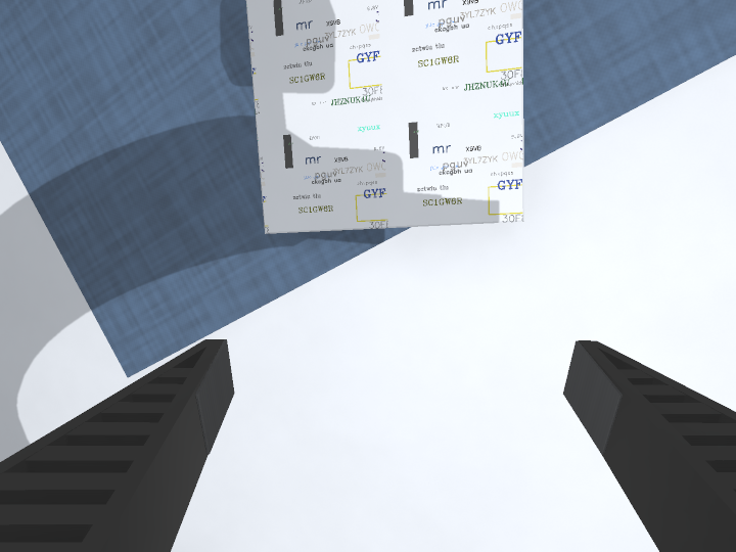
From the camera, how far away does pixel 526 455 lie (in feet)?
0.908

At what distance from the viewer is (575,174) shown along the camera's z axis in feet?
0.817

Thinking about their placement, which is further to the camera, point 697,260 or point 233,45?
point 233,45

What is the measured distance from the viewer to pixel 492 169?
210mm

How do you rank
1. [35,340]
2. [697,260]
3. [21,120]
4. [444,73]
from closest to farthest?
[444,73], [697,260], [21,120], [35,340]

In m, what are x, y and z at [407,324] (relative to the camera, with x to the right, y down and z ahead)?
(0.025, 0.031, 0.282)

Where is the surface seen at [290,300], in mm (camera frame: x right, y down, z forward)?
(-52, 16, 297)

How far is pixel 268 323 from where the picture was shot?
303 mm

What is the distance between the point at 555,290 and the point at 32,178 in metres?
0.378

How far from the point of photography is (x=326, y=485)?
31.1cm

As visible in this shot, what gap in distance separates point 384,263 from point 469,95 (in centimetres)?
11.2

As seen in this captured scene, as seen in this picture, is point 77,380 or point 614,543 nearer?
point 614,543

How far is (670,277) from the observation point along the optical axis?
0.246m

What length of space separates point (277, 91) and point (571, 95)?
16.1cm

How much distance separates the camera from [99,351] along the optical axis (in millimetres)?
337

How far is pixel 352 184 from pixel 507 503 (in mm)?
226

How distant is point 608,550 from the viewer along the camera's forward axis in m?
0.274

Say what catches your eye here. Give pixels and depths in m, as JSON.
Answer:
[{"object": "box", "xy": [387, 112], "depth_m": 0.217}]
